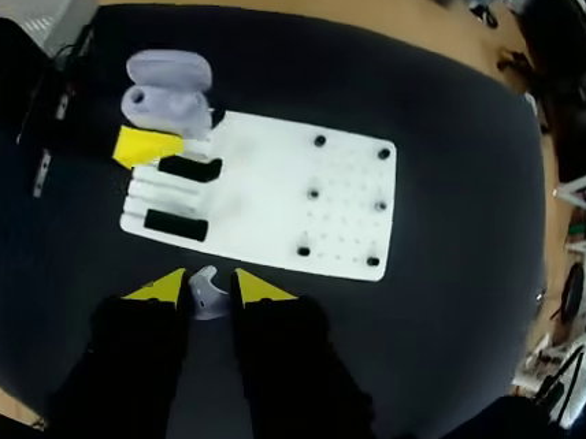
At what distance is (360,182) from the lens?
1.057ft

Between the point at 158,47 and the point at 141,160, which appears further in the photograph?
the point at 158,47

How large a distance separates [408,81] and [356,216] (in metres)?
0.213

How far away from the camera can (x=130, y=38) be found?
304mm

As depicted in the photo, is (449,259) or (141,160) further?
(449,259)

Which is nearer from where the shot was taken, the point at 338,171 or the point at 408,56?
the point at 338,171

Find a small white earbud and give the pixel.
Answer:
(204,296)

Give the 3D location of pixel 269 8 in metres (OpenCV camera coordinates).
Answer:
(-0.065, -1.034, 1.164)

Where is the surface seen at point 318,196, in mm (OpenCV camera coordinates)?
(27, -24, 303)

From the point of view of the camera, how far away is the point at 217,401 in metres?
0.281

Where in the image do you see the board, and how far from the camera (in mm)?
(269, 205), 303 mm

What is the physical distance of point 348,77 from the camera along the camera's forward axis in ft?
1.125

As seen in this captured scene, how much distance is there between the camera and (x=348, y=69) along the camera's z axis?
34.4 centimetres

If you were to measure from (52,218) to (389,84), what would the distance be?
47.4 cm

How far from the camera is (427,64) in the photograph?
368mm

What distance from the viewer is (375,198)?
323 mm

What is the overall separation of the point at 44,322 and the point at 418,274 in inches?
18.11

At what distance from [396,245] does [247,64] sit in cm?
28.6

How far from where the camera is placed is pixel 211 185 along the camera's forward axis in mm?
296
